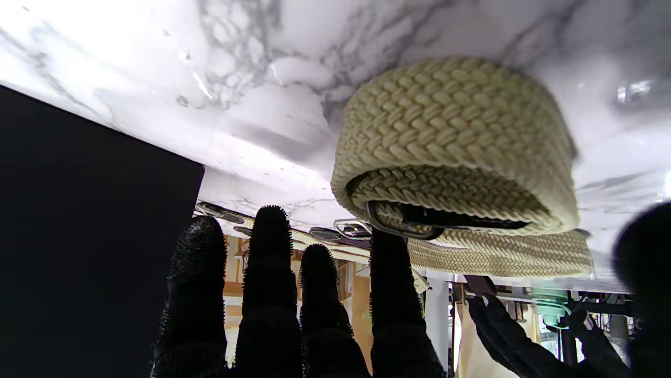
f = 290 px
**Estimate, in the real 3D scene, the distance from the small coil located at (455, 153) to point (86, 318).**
18 cm

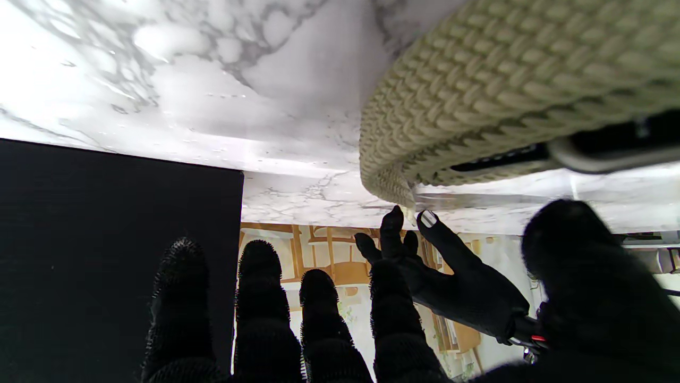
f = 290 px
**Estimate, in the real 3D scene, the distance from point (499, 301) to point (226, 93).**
29 cm

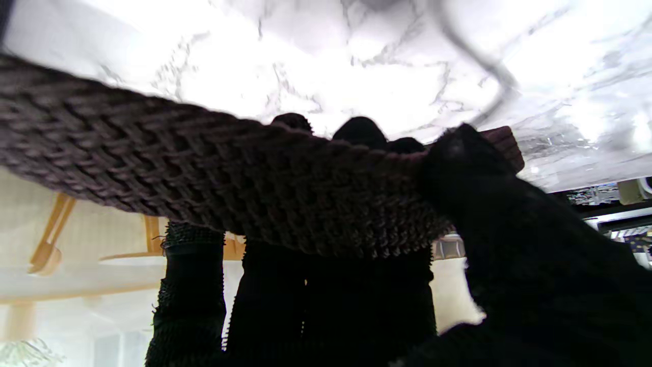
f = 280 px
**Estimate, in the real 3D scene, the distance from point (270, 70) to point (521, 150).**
38 cm

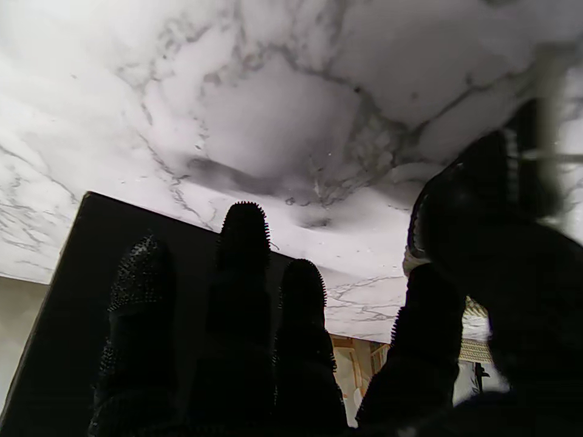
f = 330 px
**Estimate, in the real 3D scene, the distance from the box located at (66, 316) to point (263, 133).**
12 cm

